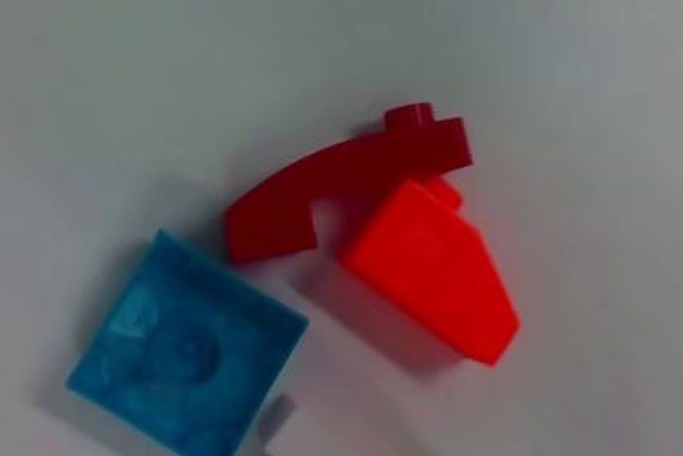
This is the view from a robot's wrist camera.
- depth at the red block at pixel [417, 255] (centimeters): 17.7
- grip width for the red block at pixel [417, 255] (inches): 0.7
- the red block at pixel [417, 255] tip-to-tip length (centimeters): 3.1
